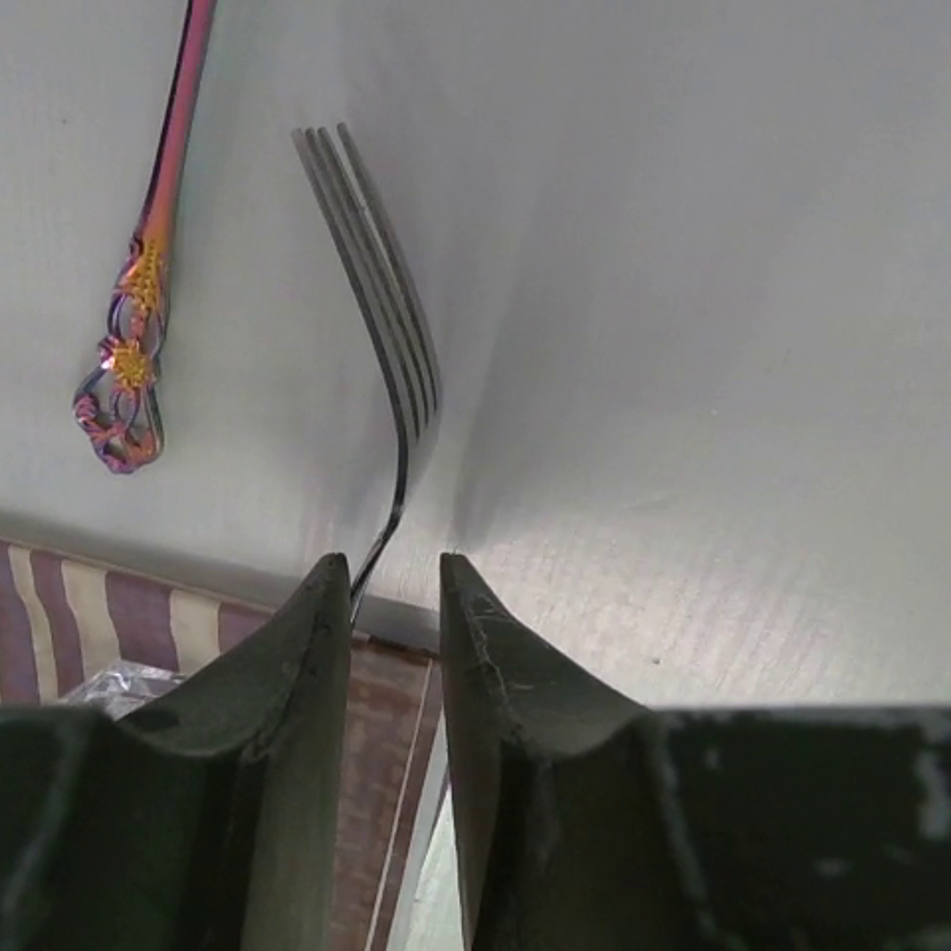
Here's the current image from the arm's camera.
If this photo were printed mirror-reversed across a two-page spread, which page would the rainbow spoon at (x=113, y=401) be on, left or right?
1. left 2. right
2. right
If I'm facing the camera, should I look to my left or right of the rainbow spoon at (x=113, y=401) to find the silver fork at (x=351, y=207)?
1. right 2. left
2. left
